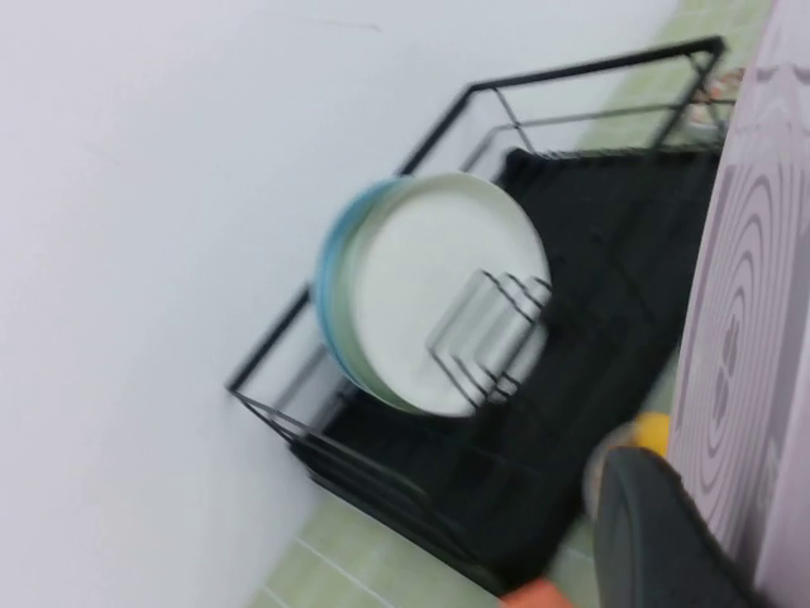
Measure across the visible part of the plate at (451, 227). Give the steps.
Actual size ≈ 18.0 cm
Opposite edges: (380, 379), (497, 187)
Size in pixels = sqrt((497 - 380)^2 + (379 - 187)^2) = 225 px
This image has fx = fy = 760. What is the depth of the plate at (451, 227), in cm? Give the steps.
Depth = focal length * actual size / size in pixels = 760 * 18.0 / 225 = 60.8 cm
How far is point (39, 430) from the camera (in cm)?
60.0
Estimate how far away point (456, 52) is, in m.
0.77
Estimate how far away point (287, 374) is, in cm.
71.7
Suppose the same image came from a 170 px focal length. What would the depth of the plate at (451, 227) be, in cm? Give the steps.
Depth = focal length * actual size / size in pixels = 170 * 18.0 / 225 = 13.6 cm
